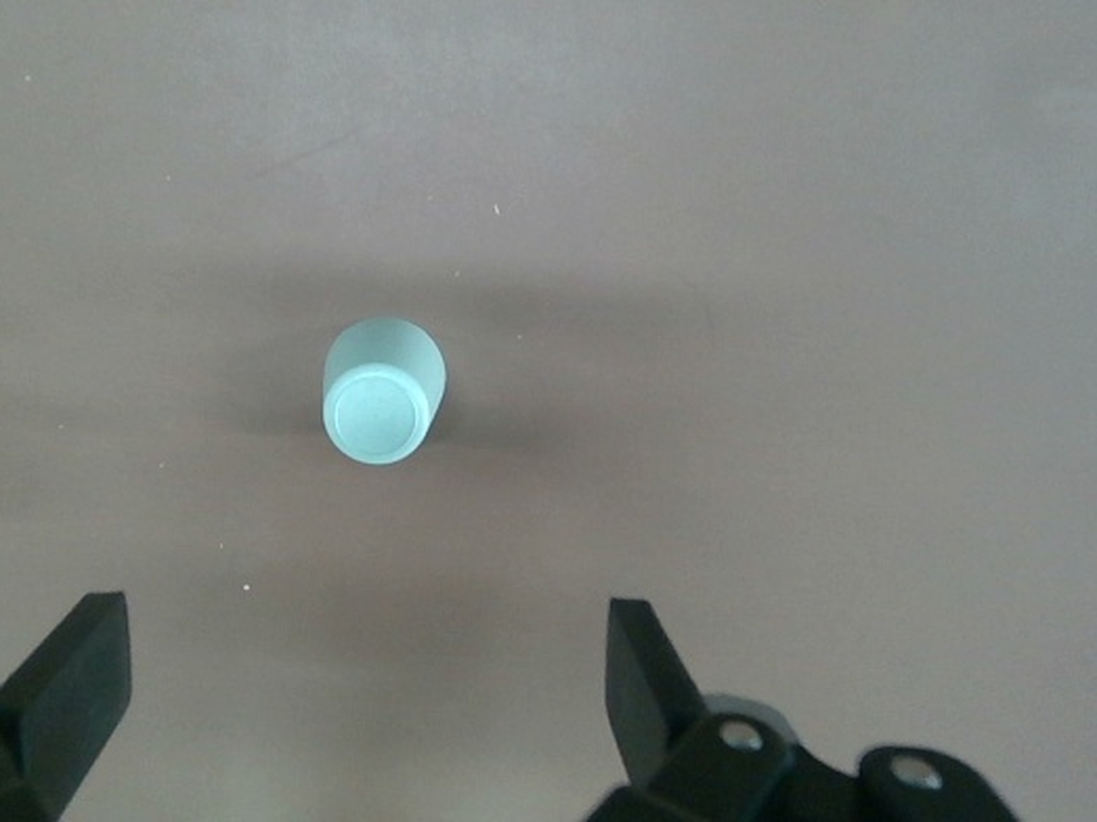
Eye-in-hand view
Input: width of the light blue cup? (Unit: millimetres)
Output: Probably around 63 millimeters.
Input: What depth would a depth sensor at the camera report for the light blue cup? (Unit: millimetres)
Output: It's roughly 429 millimeters from the lens.
